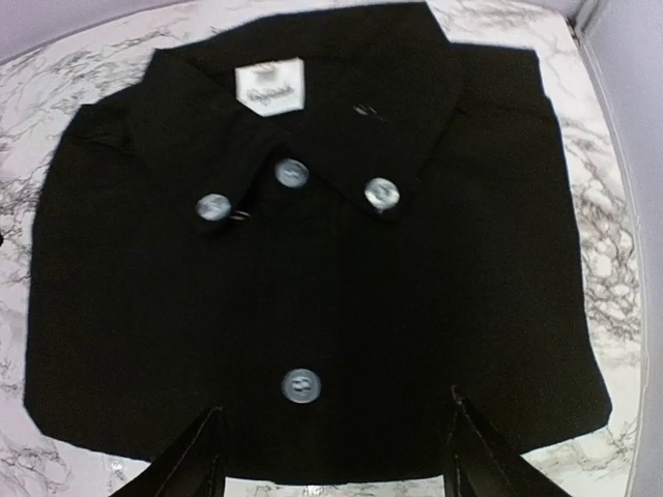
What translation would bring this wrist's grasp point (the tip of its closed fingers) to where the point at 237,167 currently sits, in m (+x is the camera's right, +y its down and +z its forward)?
(-0.034, -0.082, 0.040)

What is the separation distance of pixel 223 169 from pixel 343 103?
0.057m

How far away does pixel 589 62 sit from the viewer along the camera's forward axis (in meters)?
0.340

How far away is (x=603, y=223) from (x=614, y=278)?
54 millimetres

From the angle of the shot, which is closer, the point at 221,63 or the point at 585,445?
the point at 221,63

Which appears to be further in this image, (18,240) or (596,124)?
(18,240)

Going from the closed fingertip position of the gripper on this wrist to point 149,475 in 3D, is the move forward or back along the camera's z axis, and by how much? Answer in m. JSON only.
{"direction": "back", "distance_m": 0.035}

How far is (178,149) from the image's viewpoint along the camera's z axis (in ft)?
0.452

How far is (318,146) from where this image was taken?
5.35 inches

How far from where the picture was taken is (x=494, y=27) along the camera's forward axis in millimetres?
338

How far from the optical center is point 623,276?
9.99 inches

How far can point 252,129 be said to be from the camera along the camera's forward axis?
0.140 meters

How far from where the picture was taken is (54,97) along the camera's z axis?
37.9 centimetres

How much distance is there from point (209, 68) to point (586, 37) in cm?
51.6

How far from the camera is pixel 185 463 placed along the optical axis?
0.222 feet

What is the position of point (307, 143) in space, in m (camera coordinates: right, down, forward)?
(-0.006, -0.040, 0.136)

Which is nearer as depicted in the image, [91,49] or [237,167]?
[237,167]

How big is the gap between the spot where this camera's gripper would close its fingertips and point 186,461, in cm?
4.1

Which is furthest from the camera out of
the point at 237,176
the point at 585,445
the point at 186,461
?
the point at 585,445

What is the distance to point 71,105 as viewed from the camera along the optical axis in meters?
0.368

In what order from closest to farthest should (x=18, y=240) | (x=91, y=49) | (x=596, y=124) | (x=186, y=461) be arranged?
1. (x=186, y=461)
2. (x=596, y=124)
3. (x=18, y=240)
4. (x=91, y=49)

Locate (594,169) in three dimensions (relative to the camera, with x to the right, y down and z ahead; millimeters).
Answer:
(274, -77, 283)

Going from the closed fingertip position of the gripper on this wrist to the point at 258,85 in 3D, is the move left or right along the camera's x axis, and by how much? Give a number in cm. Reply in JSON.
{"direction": "left", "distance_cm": 3.1}

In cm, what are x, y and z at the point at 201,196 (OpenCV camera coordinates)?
(-4.7, -1.9, 13.2)

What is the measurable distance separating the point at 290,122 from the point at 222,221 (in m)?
0.051

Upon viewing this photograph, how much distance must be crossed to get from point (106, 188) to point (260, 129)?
0.080 metres

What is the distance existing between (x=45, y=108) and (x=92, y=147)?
15.05 inches
